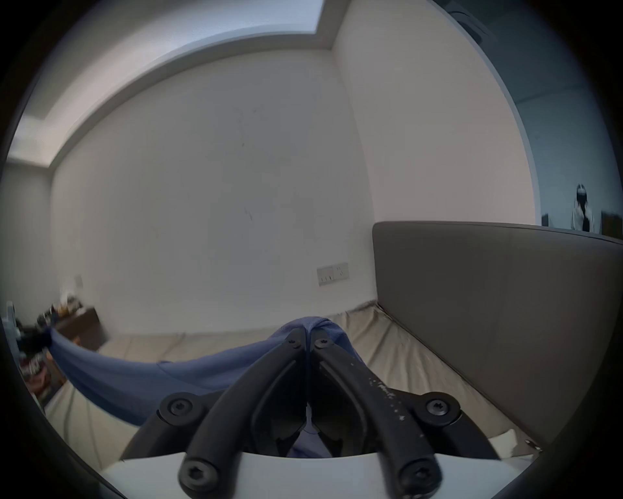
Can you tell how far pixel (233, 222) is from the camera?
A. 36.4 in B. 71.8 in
A.

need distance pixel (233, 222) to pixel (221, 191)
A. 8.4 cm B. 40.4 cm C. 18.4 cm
C.

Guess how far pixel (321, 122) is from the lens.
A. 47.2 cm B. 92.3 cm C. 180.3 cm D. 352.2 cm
B.

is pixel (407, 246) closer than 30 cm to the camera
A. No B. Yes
A.

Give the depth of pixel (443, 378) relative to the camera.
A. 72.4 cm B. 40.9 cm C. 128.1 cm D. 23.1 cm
B.

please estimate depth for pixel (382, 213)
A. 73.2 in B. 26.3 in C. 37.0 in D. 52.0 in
C.

